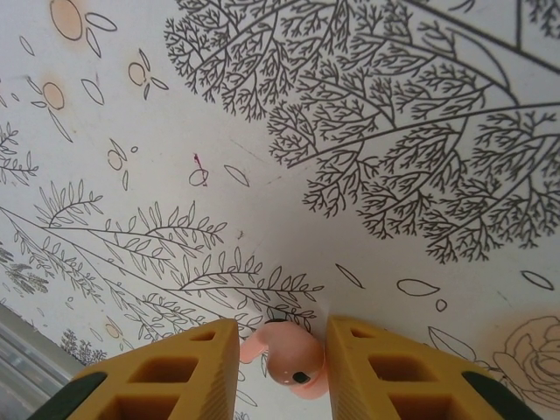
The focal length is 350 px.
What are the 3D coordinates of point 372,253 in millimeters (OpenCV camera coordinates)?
(21, 10, 78)

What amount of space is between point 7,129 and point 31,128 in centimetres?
1.4

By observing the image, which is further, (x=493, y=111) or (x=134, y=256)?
(x=134, y=256)

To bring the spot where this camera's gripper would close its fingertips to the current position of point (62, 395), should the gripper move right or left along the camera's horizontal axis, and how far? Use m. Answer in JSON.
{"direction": "left", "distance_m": 0.038}

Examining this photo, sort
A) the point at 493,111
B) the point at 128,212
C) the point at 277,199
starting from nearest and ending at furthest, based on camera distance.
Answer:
the point at 493,111
the point at 277,199
the point at 128,212

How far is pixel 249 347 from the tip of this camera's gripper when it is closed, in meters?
0.018

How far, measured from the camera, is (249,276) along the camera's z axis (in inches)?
3.83

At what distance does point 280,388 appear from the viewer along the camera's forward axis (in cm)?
11.3

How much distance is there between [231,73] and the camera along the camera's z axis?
0.075m

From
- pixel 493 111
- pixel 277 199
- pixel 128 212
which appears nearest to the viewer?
pixel 493 111

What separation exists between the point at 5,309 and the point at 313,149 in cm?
21.2

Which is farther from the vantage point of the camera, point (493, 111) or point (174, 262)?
point (174, 262)

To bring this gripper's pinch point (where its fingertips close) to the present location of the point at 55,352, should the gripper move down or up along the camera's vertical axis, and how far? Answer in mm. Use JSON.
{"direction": "down", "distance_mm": 43}

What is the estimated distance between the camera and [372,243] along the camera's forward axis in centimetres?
7.7

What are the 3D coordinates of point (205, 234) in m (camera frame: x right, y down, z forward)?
(-0.022, 0.007, 0.098)

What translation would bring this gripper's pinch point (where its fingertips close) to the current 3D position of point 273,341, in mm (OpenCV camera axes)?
(-3, 2, 0)

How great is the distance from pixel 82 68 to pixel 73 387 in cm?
7.8

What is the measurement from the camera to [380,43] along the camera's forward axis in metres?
0.060

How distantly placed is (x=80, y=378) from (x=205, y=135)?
57 mm

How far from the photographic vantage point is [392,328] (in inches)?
3.31

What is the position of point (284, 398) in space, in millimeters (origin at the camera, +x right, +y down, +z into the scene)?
(1, 63, 114)

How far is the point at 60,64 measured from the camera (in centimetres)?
9.5

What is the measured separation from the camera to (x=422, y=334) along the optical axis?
81 millimetres

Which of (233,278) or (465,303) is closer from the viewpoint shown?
(465,303)

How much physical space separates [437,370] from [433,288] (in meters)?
0.017

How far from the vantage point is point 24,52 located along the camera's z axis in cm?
9.9

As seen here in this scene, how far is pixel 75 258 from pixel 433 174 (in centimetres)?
13.3
